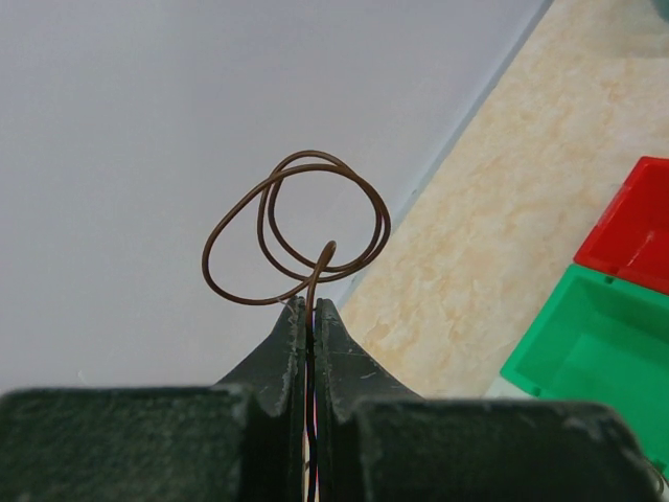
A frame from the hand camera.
Question: what is distance of pixel (530, 295) to the camera
Answer: Roughly 50.4 cm

Question: is the camera less than 20 cm away from pixel (660, 62)
Reply YES or NO.
Answer: NO

Question: Estimate the camera's range to pixel (134, 41).
Answer: Roughly 43.7 cm

Question: distance camera pixel (185, 348)
Answer: Roughly 57.9 cm

